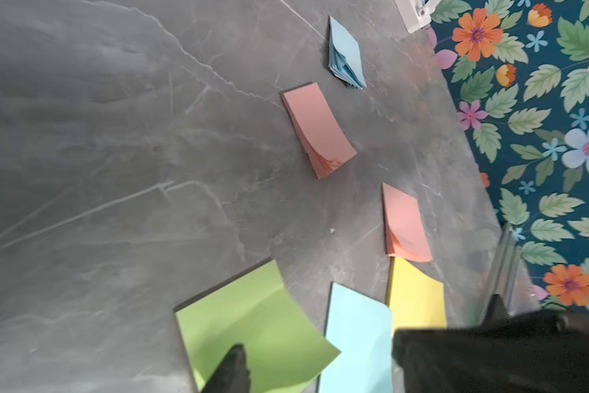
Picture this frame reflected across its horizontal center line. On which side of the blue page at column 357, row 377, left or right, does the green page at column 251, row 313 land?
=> left
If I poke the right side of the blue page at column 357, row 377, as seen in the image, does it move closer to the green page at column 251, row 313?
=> yes
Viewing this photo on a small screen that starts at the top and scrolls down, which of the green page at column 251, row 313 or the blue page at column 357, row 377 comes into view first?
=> the green page
